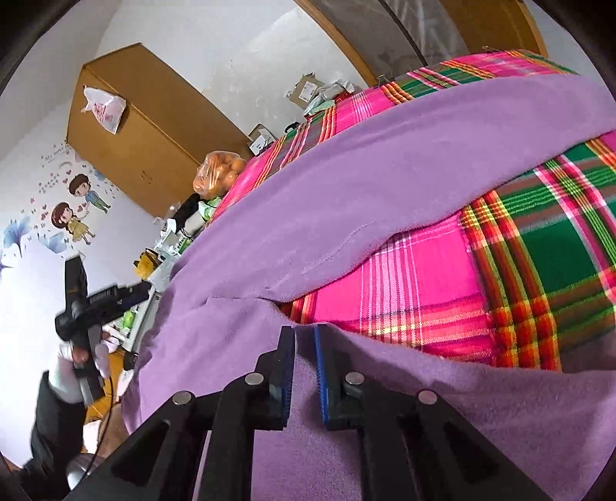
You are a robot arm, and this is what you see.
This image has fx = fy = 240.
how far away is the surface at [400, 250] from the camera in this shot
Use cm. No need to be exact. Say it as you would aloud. twelve centimetres
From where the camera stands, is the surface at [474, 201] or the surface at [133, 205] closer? the surface at [474, 201]
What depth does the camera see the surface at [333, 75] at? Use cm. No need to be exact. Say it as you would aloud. one hundred five centimetres
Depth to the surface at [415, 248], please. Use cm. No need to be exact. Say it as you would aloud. twelve centimetres
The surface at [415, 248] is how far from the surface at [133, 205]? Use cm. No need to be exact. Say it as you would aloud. two hundred eight centimetres
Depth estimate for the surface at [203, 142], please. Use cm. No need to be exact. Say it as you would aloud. one hundred twenty-one centimetres
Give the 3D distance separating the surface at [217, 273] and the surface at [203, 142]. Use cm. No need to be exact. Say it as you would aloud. one hundred thirty-seven centimetres
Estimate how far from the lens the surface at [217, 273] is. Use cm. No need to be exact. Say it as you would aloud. twenty-five centimetres
